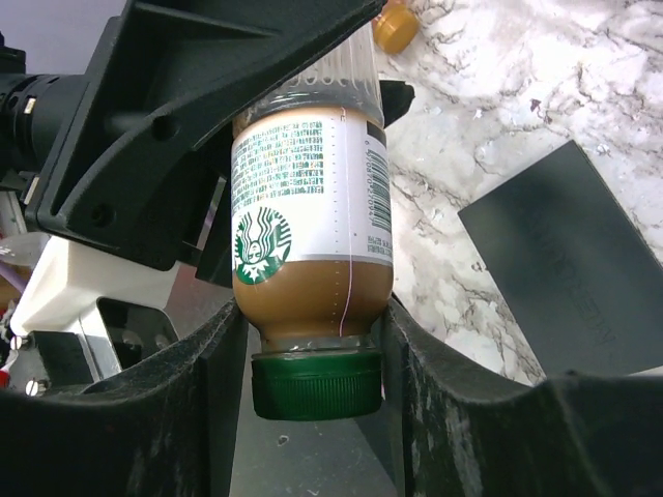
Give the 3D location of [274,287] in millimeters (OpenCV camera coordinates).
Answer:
(-17, 10, 114)

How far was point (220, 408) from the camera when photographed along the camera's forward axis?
95mm

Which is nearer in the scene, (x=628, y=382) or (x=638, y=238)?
(x=628, y=382)

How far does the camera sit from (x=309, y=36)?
11.9 cm

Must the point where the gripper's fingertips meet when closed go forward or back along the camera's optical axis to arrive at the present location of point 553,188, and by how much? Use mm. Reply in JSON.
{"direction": "forward", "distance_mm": 143}

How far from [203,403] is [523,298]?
28.8cm

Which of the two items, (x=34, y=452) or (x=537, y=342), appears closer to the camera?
(x=34, y=452)

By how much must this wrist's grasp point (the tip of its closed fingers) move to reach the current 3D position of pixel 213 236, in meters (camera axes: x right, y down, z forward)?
(-0.048, -0.026, 0.032)

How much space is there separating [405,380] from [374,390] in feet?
0.110

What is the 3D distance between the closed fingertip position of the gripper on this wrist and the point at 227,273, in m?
0.053

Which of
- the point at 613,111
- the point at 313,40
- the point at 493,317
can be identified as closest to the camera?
the point at 313,40

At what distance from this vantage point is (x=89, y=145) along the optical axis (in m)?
0.122

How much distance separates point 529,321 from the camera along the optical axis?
1.020 ft

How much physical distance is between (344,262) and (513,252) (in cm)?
24.2

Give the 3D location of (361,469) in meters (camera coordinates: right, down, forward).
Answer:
(0.029, 0.245, 0.452)

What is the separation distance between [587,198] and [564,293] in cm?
7.0

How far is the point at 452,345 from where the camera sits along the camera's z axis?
0.374 metres

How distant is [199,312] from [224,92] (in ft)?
1.861

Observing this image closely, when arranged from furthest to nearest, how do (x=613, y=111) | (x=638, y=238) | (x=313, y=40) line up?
1. (x=613, y=111)
2. (x=638, y=238)
3. (x=313, y=40)

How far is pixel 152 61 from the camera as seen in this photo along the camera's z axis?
0.135 metres

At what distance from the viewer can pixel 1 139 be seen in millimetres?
169

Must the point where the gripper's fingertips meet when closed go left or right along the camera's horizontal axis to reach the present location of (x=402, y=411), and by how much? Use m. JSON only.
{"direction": "right", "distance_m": 0.021}

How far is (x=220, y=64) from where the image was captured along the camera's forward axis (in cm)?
12.9

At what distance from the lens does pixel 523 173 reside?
30.4 centimetres

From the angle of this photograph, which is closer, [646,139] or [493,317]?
[646,139]

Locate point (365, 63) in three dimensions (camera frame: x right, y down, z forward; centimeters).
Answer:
(1.0, -6.5, 13.9)

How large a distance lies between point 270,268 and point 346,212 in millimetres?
27
